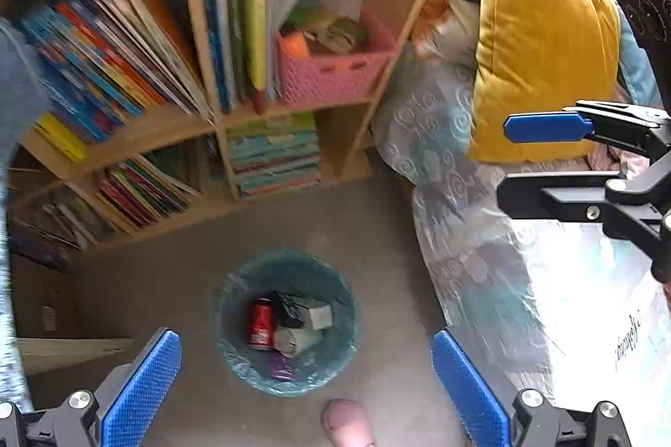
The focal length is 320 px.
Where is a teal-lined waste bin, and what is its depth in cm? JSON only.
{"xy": [228, 339], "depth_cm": 52.6}
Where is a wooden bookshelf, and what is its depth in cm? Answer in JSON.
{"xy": [213, 118], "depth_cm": 45.8}
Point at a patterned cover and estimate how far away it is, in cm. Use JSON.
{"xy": [485, 246], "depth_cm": 50.7}
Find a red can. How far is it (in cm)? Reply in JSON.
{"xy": [261, 323], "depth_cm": 68.4}
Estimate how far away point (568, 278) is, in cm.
39.8
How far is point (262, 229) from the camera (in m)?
0.84
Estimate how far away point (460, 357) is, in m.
0.09
